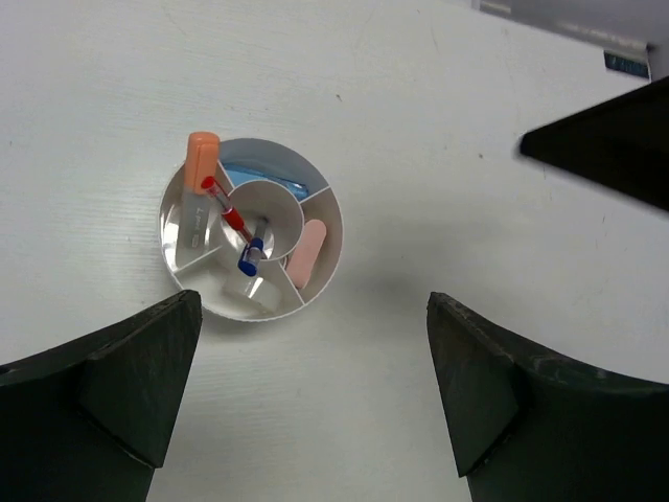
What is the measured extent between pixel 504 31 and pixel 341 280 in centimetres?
44.9

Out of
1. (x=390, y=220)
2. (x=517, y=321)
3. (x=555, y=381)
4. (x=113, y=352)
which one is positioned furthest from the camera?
(x=517, y=321)

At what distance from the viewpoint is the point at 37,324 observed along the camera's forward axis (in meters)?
0.341

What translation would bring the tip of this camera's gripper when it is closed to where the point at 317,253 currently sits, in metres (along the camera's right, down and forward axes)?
(-0.003, -0.018, 0.209)

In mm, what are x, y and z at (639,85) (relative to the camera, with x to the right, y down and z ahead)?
(527, -286, 685)

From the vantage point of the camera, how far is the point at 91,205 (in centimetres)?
36.9

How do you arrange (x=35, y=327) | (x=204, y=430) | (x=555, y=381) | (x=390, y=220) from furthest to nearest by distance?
(x=390, y=220) > (x=204, y=430) > (x=35, y=327) > (x=555, y=381)

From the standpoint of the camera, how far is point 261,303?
320 mm

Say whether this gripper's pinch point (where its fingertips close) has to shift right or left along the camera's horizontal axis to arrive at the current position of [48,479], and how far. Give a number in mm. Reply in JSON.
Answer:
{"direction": "left", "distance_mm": 45}

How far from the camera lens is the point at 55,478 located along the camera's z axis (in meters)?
0.075

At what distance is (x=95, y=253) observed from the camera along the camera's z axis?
36.4 centimetres

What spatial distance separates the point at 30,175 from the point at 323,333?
0.306 meters

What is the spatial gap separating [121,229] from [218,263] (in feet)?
0.381

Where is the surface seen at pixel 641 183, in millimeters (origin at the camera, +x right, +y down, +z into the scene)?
(144, -33, 185)

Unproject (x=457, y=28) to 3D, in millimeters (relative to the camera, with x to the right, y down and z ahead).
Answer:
(179, -309, 555)

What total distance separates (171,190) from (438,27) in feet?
1.435

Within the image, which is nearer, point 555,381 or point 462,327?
point 555,381

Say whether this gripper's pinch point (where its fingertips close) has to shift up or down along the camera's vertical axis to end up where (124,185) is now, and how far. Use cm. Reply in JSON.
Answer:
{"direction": "up", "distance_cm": 8.1}

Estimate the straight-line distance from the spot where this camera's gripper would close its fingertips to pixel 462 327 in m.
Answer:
0.059

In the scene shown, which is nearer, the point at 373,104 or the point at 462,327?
the point at 462,327

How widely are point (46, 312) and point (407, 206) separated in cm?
37.8

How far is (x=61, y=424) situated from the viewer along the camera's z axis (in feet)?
0.242

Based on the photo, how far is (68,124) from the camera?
0.371 m

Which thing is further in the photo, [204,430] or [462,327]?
[204,430]

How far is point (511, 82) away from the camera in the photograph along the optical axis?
57.9 centimetres

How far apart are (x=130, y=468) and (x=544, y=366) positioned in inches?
3.81

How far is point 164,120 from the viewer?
0.402 m
